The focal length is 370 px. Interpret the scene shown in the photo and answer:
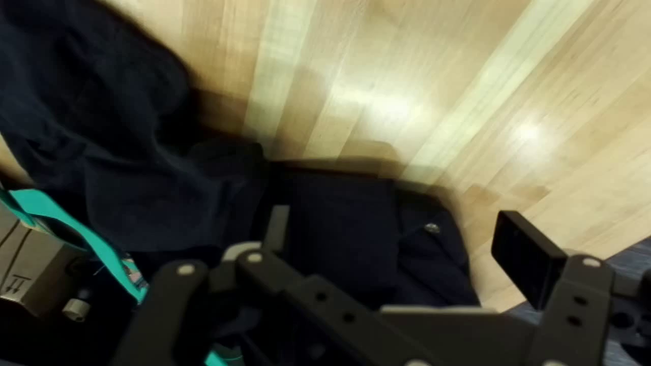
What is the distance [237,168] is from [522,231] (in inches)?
7.35

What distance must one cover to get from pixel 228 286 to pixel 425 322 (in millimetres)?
56

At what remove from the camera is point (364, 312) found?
0.085 metres

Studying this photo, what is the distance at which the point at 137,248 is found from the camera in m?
0.309

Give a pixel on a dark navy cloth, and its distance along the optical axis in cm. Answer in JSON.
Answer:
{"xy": [346, 229], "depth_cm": 30.7}

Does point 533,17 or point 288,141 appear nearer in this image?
point 533,17

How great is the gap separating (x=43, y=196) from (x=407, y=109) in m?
0.364

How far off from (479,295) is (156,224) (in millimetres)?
349

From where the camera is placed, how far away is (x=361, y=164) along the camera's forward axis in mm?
318

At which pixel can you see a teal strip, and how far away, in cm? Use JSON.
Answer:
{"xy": [100, 249], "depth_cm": 34.7}

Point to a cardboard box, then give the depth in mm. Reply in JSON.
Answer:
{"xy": [31, 264], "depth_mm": 811}

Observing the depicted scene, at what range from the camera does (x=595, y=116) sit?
0.810 ft

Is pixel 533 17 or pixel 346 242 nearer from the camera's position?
pixel 533 17

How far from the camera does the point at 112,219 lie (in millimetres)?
314

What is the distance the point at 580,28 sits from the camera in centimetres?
21.0

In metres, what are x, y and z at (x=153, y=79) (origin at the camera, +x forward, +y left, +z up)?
(0.275, 0.127, 0.077)

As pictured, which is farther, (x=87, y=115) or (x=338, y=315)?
(x=87, y=115)

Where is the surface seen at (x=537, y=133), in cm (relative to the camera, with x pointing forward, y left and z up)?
(26.4, -14.9, 3.5)

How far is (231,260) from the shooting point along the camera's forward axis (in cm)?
11.9

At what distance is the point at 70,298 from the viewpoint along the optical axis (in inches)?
35.99
